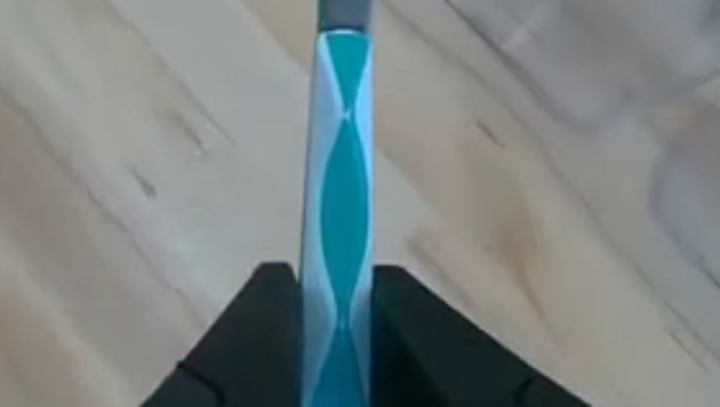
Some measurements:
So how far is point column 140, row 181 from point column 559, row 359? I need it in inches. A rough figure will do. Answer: ~7in
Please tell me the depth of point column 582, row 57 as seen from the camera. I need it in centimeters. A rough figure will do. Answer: ~38cm
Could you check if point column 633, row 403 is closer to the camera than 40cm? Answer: Yes
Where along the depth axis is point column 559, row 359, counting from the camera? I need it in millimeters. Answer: ~323mm
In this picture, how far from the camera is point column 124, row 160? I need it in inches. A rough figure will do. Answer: ~11in
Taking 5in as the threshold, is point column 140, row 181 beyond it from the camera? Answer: Yes
